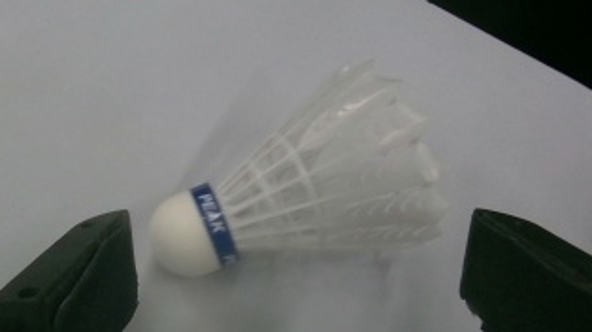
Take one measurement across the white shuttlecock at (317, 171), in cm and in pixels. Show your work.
Actual span ≈ 7.6 cm
Edges: (155, 212), (422, 145)
Apparent span = √((422 − 155)² + (212 − 145)²) = 275 px
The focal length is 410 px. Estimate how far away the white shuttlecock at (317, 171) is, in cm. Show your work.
Distance from the camera = focal length × actual span / apparent span = 410 × 7.6 / 275 = 11.3 cm
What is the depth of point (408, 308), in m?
0.147
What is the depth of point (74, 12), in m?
0.175
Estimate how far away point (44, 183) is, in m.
0.134
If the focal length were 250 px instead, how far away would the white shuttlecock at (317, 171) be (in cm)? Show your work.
Distance from the camera = focal length × actual span / apparent span = 250 × 7.6 / 275 = 6.9 cm
